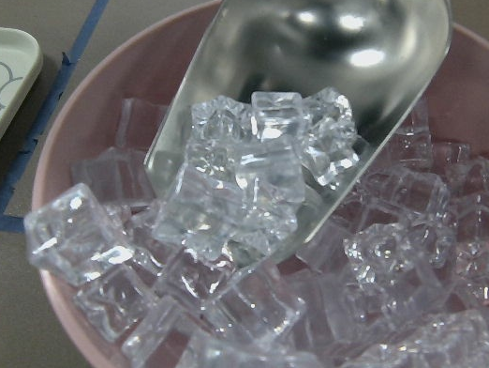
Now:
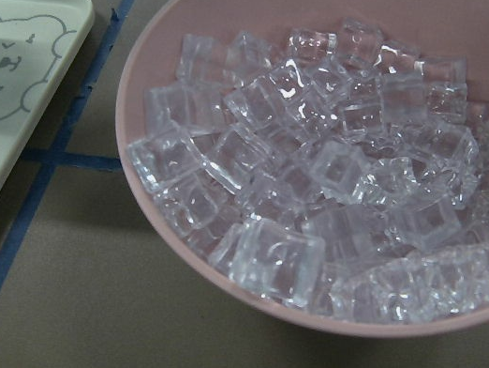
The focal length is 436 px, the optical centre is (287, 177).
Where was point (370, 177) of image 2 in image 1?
moved
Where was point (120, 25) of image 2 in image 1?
[72, 70]
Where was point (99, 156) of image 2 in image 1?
hidden
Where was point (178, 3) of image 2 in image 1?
[110, 63]
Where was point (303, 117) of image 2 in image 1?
moved
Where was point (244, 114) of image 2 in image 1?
moved
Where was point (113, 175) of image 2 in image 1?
hidden
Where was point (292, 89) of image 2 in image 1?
moved
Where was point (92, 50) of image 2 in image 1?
[40, 98]
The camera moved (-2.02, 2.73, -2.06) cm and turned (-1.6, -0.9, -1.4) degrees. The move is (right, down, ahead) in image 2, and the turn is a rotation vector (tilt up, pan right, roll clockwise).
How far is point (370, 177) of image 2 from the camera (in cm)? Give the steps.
In image 1: it moved, so can't triangulate
Depth ≈ 20.9 cm
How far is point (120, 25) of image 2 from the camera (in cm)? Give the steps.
In image 1: (72, 70)
Lens distortion: small
With the camera's turn undone = (72, 70) rotated by (1.6, 0.9, 1.4) degrees = (82, 53)
Parallax in x = 82 − 120 = -38 px
Pixels from centre = 82 − 287 = -205 px
Depth = (focal length × move right − pixels from centre × move ahead) ÷ parallax = (436 × (-2.02) − (-205) × (-2.06)) ÷ (-38) = (-880.72 − 422.3) ÷ (-38) = -1303.02 ÷ (-38) = 34.3 cm
